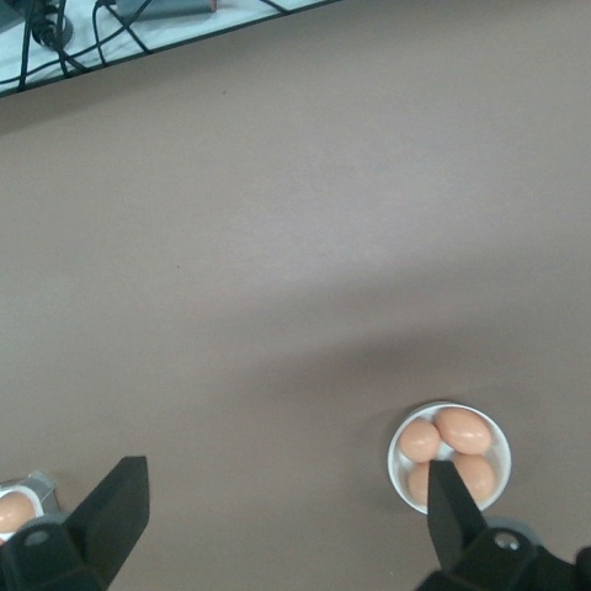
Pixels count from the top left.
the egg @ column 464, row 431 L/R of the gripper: Right
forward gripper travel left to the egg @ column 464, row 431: 11.6 inches
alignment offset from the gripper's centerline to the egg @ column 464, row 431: Right: 6.0 inches, then down: 4.3 inches
